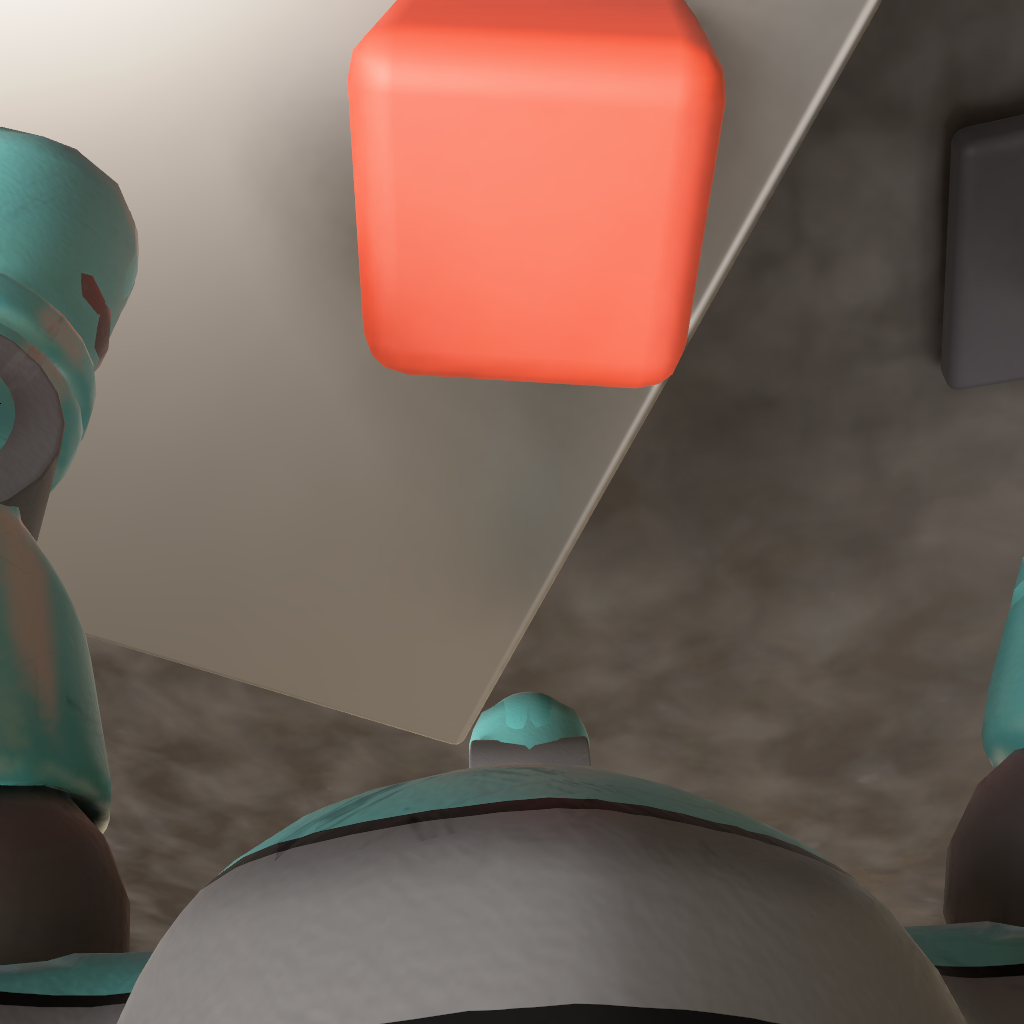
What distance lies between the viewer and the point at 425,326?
11.7 cm

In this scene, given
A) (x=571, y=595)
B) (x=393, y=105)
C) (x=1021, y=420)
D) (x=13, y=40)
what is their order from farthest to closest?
(x=571, y=595) > (x=1021, y=420) > (x=13, y=40) > (x=393, y=105)

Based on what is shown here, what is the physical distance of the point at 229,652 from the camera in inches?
8.45

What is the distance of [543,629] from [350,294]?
0.29 metres

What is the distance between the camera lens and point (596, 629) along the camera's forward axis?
426 millimetres

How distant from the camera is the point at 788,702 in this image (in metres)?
0.46

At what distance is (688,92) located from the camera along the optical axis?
10.0 centimetres

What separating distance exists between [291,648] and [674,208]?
0.14 meters

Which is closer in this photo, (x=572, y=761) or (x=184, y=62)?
(x=184, y=62)

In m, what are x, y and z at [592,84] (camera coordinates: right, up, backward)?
(0.008, 0.045, -0.100)

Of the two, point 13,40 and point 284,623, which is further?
point 284,623

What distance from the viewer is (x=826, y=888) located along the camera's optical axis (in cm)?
3.5

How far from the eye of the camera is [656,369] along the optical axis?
0.12 meters

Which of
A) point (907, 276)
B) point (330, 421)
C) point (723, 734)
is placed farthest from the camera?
point (723, 734)

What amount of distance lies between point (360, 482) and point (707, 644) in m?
0.28

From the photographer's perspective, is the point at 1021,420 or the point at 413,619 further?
the point at 1021,420

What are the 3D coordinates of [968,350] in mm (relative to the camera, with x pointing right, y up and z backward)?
(142, 50, -297)

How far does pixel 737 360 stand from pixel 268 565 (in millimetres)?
188

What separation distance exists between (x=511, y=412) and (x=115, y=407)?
74 mm

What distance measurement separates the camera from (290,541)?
19.4cm

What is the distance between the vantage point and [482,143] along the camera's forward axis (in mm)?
103

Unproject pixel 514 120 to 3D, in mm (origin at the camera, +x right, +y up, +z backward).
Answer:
(0, 42, -102)

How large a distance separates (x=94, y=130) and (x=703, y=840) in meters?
0.15
